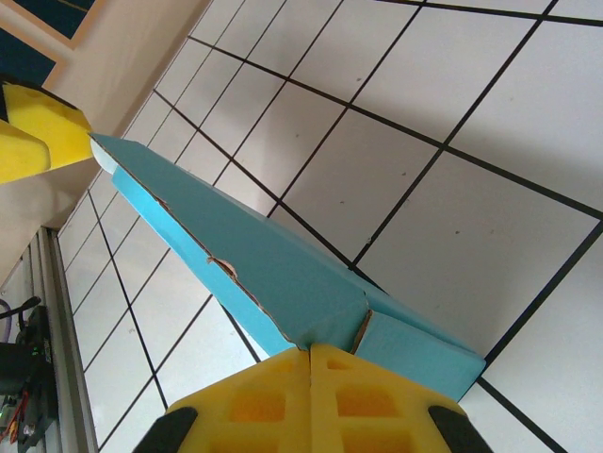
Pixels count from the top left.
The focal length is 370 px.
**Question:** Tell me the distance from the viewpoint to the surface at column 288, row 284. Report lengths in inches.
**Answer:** Roughly 4.2 in.

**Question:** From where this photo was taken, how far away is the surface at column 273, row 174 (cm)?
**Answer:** 34.2 cm or so.

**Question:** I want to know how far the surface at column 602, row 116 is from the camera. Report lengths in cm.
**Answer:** Somewhere near 19.5 cm.

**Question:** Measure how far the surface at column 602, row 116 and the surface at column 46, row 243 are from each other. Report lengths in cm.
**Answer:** It's about 77.5 cm.

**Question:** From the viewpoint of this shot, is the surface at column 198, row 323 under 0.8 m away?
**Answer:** Yep.

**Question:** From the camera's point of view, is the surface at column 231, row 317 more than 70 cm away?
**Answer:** Nope.

